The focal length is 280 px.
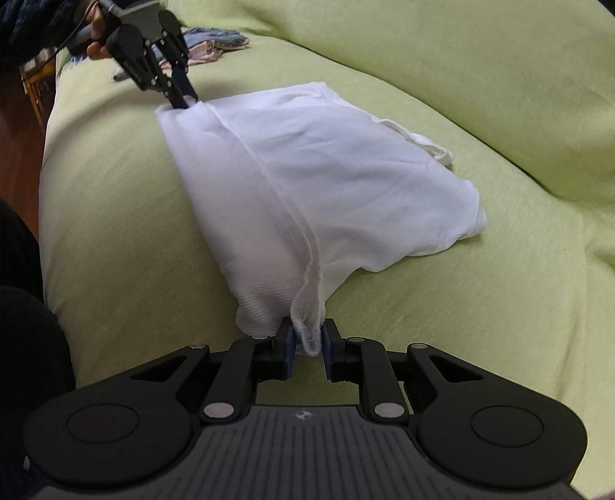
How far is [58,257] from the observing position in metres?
0.185

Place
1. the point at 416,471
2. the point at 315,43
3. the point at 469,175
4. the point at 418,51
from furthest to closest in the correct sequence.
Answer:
the point at 315,43, the point at 418,51, the point at 469,175, the point at 416,471

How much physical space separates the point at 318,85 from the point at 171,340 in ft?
1.155

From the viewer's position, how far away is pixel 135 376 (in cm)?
6.5

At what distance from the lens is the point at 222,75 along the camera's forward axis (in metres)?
0.388

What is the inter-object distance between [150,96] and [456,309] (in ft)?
1.591

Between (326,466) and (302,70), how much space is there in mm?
510

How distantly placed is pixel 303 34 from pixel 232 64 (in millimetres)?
209

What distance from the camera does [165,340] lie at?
0.160 meters

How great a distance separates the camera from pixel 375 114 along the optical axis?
1.085ft

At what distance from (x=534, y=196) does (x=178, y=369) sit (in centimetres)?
41.3

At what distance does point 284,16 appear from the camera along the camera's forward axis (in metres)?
0.492

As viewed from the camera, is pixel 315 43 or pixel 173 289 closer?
pixel 173 289

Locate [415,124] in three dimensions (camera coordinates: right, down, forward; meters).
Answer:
(0.150, -0.179, 0.327)

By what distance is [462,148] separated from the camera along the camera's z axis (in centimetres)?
30.8

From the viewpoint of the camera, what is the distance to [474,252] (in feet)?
0.708

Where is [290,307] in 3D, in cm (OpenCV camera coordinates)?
(-0.6, 2.4, 14.3)

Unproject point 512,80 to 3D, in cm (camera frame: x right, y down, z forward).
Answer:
(30.4, -26.0, 26.4)

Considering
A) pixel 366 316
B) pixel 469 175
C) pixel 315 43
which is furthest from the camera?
pixel 315 43

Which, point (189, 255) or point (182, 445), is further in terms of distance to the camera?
point (189, 255)

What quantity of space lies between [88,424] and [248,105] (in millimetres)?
315

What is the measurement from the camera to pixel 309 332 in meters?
0.130

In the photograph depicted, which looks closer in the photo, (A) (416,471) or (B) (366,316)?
(A) (416,471)
